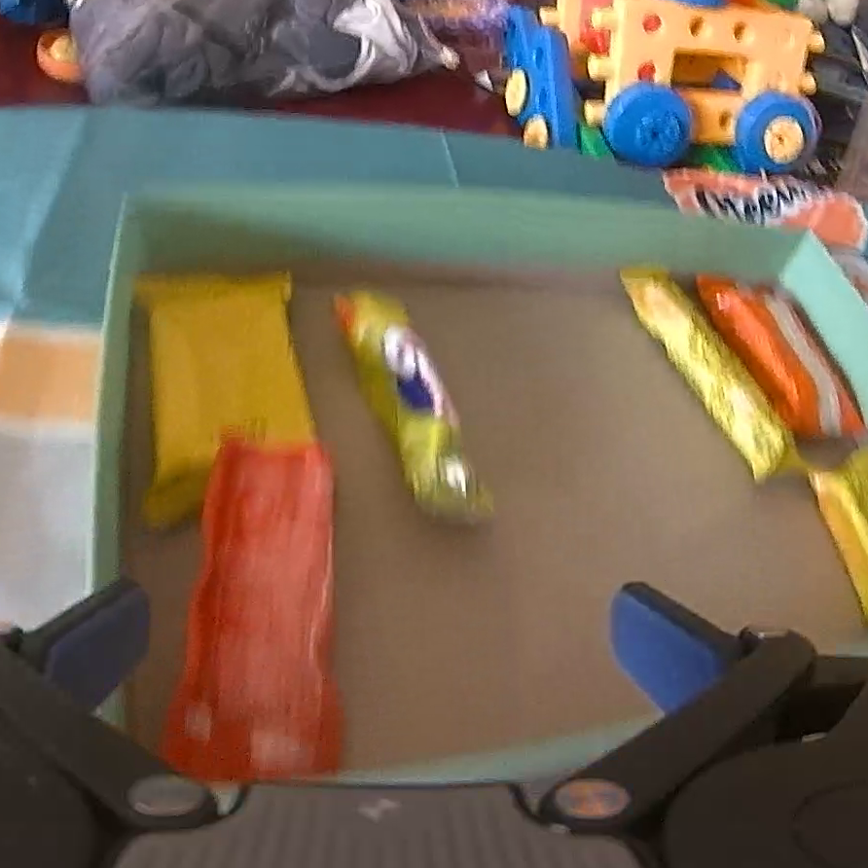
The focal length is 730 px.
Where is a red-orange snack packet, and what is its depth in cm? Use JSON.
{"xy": [258, 703], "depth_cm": 20.9}
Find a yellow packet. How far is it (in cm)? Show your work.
Location: (220, 346)
Endpoints: (152, 401), (306, 395)
Span in pixels = √((306 − 152)² + (401 − 395)²) = 154 px
True span ≈ 5.9 cm
Depth = focal length × true span / span in pixels = 730 × 5.9 / 154 = 28.0 cm
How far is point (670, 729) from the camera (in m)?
0.070
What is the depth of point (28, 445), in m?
0.266
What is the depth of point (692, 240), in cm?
35.9
